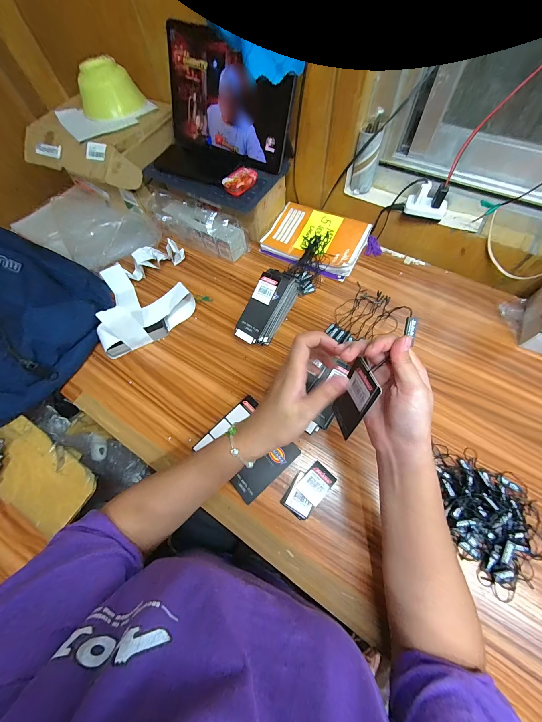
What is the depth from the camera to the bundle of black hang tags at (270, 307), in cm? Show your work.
Edges: (286, 271), (250, 344)
True size parallel to the image plane ≈ 14.5 cm
Size in the image = sqrt((286 - 250)^2 + (344 - 271)^2) = 81 px
Focal length ≈ 260 px
Depth = focal length * true size / size in the image = 260 * 14.5 / 81 = 46.5 cm
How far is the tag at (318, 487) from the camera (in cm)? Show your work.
Edges: (328, 471), (304, 497)
True size parallel to the image plane ≈ 5.2 cm
Size in the image = sqrt((328 - 304)^2 + (497 - 471)^2) = 35 px
Depth = focal length * true size / size in the image = 260 * 5.2 / 35 = 38.6 cm
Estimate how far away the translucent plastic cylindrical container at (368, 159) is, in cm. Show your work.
Edges: (371, 132), (356, 196)
True size parallel to the image plane ≈ 12.4 cm
Size in the image = sqrt((371 - 356)^2 + (196 - 132)^2) = 66 px
Depth = focal length * true size / size in the image = 260 * 12.4 / 66 = 48.8 cm
